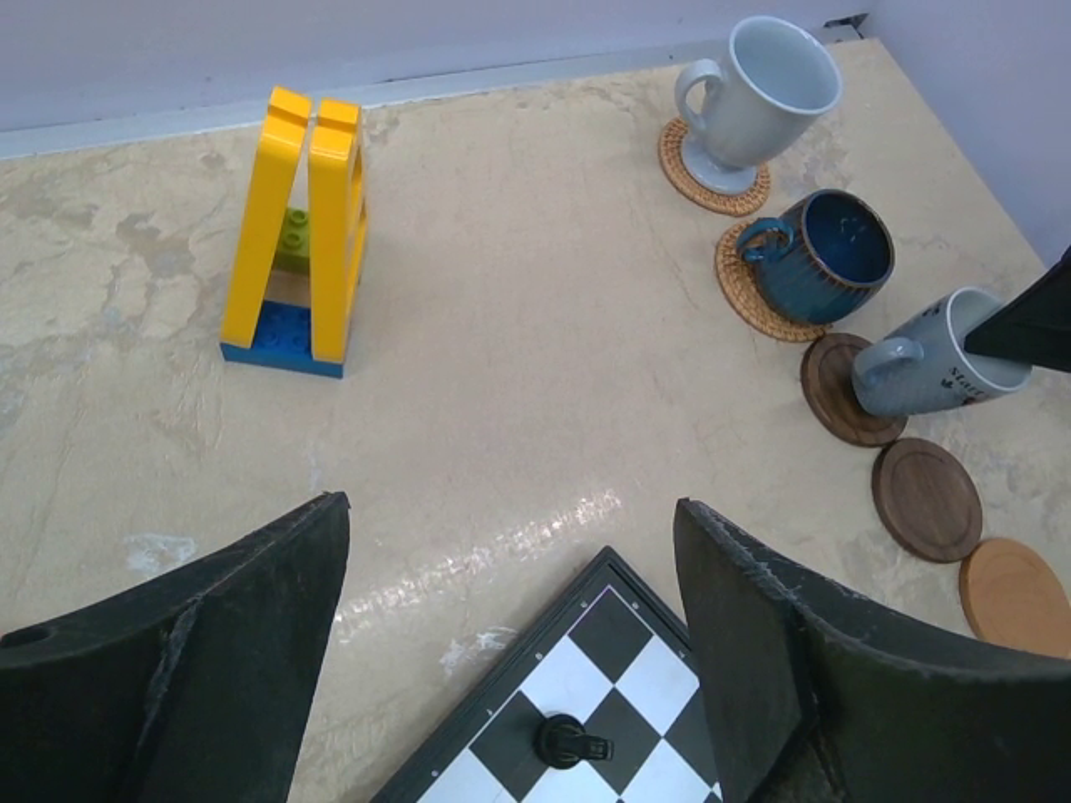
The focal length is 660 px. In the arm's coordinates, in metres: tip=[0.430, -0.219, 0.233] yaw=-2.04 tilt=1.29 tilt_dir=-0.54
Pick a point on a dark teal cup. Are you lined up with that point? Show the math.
Dark teal cup: pixel (827, 230)
Going straight down, the gripper lands at: (420, 624)
Gap right in the image: about 0.266 m
Gap up in the image: about 0.277 m
Image right, in the arm's axes = (cos(yaw), sin(yaw)) = (cos(-2.04), sin(-2.04)) = (-0.452, -0.892)
Image up, in the arm's axes = (-sin(yaw), cos(yaw)) = (0.892, -0.452)
Move = gap right * image right + gap up * image up = 0.266 * (-0.452, -0.892) + 0.277 * (0.892, -0.452) = (0.127, -0.362) m
New position = tip + move = (0.430, -0.219) + (0.127, -0.362) = (0.557, -0.581) m
Distance to move = sqrt(0.127^2 + (-0.362)^2) = 0.384 m
Lined up (within 0.02 m)? 0.384 >= 0.02, so no
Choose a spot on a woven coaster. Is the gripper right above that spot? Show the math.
Woven coaster: pixel (742, 204)
Going straight down, the gripper lands at: (420, 624)
Gap right in the image: about 0.222 m
Gap up in the image: about 0.320 m
Image right, in the arm's axes = (cos(yaw), sin(yaw)) = (cos(-2.04), sin(-2.04)) = (-0.452, -0.892)
Image up, in the arm's axes = (-sin(yaw), cos(yaw)) = (0.892, -0.452)
Move = gap right * image right + gap up * image up = 0.222 * (-0.452, -0.892) + 0.320 * (0.892, -0.452) = (0.185, -0.343) m
New position = tip + move = (0.430, -0.219) + (0.185, -0.343) = (0.615, -0.562) m
Distance to move = sqrt(0.185^2 + (-0.343)^2) = 0.390 m
Lined up (within 0.02 m)? 0.390 >= 0.02, so no
